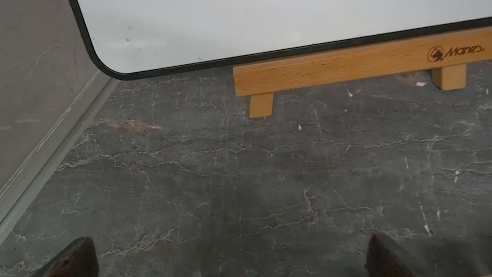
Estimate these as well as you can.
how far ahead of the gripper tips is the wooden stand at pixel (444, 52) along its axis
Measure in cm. 11.5
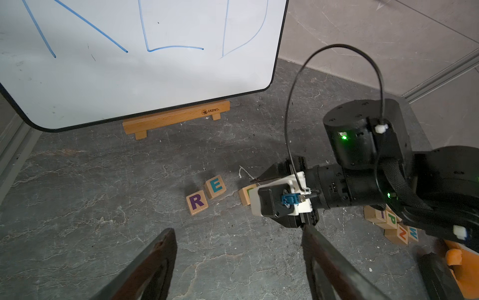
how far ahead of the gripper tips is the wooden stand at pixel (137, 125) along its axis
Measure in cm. 19.3
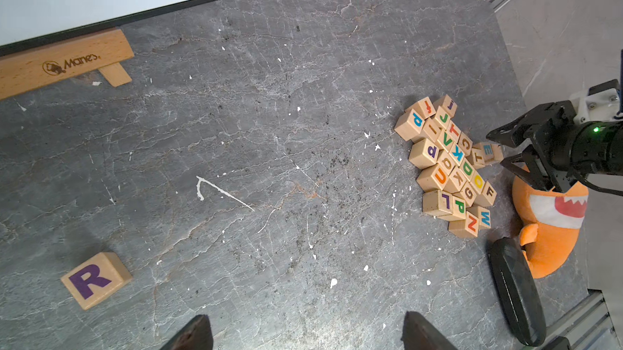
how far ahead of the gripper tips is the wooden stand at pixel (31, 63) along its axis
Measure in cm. 12.9
